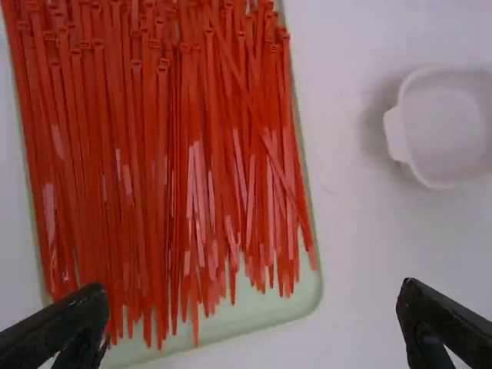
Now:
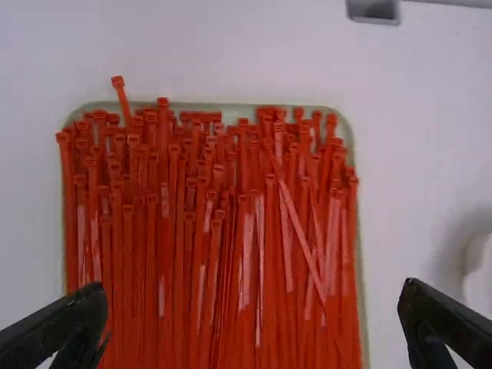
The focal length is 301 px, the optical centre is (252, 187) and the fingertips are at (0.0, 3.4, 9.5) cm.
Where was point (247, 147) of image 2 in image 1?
[185, 5]
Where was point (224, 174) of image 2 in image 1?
[165, 28]
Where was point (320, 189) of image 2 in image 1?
[256, 45]
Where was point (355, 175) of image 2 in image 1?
[286, 32]
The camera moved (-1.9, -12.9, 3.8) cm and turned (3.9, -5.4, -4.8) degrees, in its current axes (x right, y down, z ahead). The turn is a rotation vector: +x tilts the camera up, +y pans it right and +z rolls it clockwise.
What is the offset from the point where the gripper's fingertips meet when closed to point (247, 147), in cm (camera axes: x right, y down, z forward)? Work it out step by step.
Same point in image 1: (185, 5)
Lens distortion: small
Corrected for the turn = (185, 5) rotated by (-3.9, 5.4, 4.8) degrees = (230, 31)
Disparity in y = 31 - 147 = -116 px
Pixels from centre = 31 - 187 = -156 px
Depth = (focal length * move down - pixels from centre * move ahead) / disparity = (301 * (-12.9) - (-156) * 3.8) / (-116) = (-3882.9 - (-592.8)) / (-116) = -3290.1 / (-116) = 28.4 cm
Right of the camera = (x - centre x) * depth / focal length = (247 - 252) * 28.4 / 301 = -0.5 cm
Down from the camera = (y - centre y) * depth / focal length = (147 - 187) * 28.4 / 301 = -3.8 cm
Offset = (right, down, depth) - fingertips = (-0.5, -3.8, 28.4) - (0.0, 3.4, 9.5) = (-0.5, -7.2, 18.9) cm
Between the fingers? no
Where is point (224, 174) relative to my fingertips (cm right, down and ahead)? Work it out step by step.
Same point in image 1: (165, 28)
Lens distortion: small
Corrected for the turn = (165, 28) rotated by (-3.9, 5.4, 4.8) degrees = (209, 51)
Disparity in y = 51 - 174 = -123 px
Pixels from centre = 51 - 187 = -136 px
Depth = (focal length * move down - pixels from centre * move ahead) / disparity = (301 * (-12.9) - (-136) * 3.8) / (-123) = (-3882.9 - (-516.8)) / (-123) = -3366.1 / (-123) = 27.4 cm
Right of the camera = (x - centre x) * depth / focal length = (224 - 252) * 27.4 / 301 = -2.5 cm
Down from the camera = (y - centre y) * depth / focal length = (174 - 187) * 27.4 / 301 = -1.2 cm
Offset = (right, down, depth) - fingertips = (-2.5, -1.2, 27.4) - (0.0, 3.4, 9.5) = (-2.5, -4.6, 17.9) cm
Between the fingers? no
